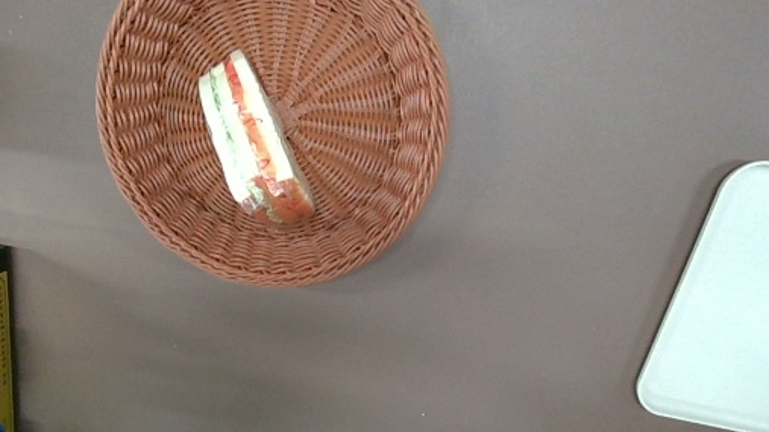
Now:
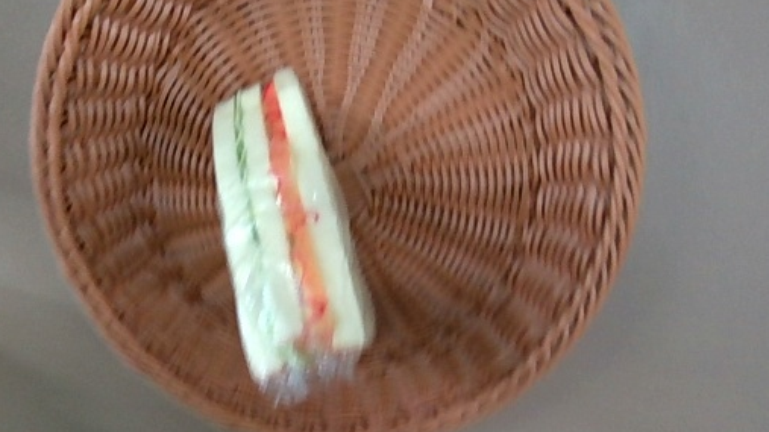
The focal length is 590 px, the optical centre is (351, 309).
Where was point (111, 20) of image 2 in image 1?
[135, 36]
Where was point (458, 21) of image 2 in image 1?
[332, 9]
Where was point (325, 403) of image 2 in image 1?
[291, 259]
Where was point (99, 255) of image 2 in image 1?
[141, 179]
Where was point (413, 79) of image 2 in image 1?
[312, 47]
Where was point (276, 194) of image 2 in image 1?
[238, 113]
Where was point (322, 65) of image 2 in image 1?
[258, 46]
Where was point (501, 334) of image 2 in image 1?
[392, 194]
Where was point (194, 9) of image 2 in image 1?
[180, 26]
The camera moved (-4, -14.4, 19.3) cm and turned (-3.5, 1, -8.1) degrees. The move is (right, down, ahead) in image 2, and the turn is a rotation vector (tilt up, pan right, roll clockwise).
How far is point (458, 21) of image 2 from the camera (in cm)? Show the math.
Match in image 1: (332, 9)
Lens distortion: small
With the camera's turn undone = (332, 9) rotated by (3.5, -1, 8.1) degrees = (367, -38)
Shift in x = 367 − 458 = -91 px
Pixels from centre = 367 − 351 = 16 px
Depth = (focal length × move right − pixels from centre × move ahead) ÷ shift = (590 × (-4) − 16 × 19.3) ÷ (-91) = (-2360 − 308.8) ÷ (-91) = -2668.8 ÷ (-91) = 29.3 cm
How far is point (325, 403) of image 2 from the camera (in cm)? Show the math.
Match in image 1: (291, 259)
Lens distortion: small
With the camera's turn undone = (291, 259) rotated by (3.5, -1, 8.1) degrees = (290, 214)
Shift in y = 214 − 403 = -189 px
Pixels from centre = 214 − 309 = -95 px
Depth = (focal length × move down − pixels from centre × move ahead) ÷ shift = (590 × (-14.4) − (-95) × 19.3) ÷ (-189) = (-8496 − (-1833.5)) ÷ (-189) = -6662.5 ÷ (-189) = 35.3 cm
